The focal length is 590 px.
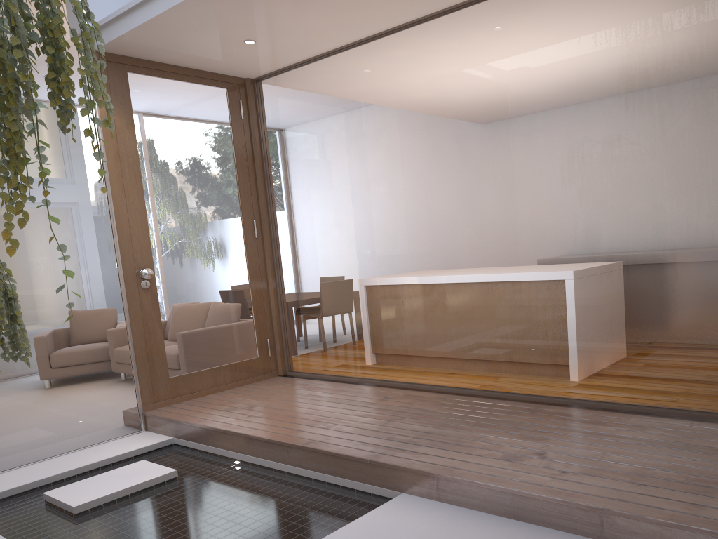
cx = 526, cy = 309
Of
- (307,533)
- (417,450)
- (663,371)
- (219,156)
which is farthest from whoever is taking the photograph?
(219,156)

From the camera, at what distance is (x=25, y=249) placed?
11.9ft

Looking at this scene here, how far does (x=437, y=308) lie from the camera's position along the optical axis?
4.04 meters

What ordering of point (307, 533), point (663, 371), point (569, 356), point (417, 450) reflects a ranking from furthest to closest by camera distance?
1. point (569, 356)
2. point (663, 371)
3. point (417, 450)
4. point (307, 533)

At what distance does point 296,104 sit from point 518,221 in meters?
2.26

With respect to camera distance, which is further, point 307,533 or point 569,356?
point 569,356

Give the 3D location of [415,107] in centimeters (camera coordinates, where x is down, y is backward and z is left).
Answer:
(-134, -391, 75)

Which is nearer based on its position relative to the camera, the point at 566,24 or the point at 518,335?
the point at 566,24

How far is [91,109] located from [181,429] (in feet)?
9.78

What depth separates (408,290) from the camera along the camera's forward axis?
417cm

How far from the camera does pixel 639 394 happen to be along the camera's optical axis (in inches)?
130

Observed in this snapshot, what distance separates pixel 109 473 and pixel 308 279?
192 cm

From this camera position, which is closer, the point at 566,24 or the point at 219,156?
the point at 566,24

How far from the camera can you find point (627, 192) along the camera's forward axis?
318 cm

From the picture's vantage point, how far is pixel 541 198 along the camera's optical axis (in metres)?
3.48

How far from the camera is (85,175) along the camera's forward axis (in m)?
3.87

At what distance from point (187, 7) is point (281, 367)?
2.79 meters

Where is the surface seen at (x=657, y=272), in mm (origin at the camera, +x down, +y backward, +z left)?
(-196, -3150, -704)

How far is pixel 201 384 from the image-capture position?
14.8ft

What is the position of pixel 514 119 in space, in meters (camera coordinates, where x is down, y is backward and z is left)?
(-1.13, -3.51, 0.08)

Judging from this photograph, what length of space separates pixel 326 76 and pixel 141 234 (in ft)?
5.60

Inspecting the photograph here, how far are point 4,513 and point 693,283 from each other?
12.3 feet

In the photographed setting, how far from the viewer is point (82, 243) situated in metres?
3.86
